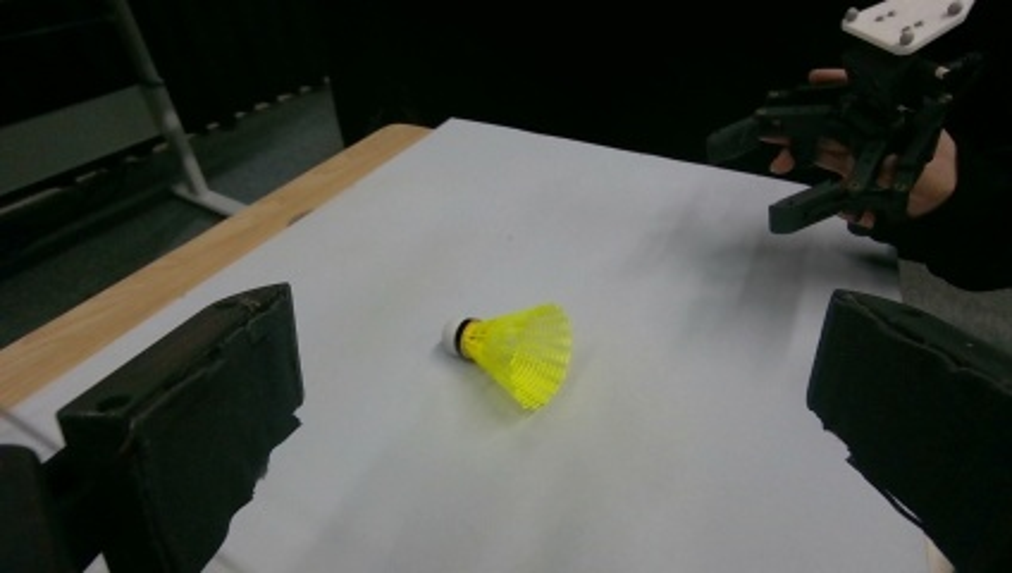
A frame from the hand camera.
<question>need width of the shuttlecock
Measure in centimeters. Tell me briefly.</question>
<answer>Close to 6.2 centimeters.</answer>
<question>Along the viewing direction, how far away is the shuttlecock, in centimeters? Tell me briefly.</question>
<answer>Roughly 31.9 centimeters from the viewpoint.</answer>
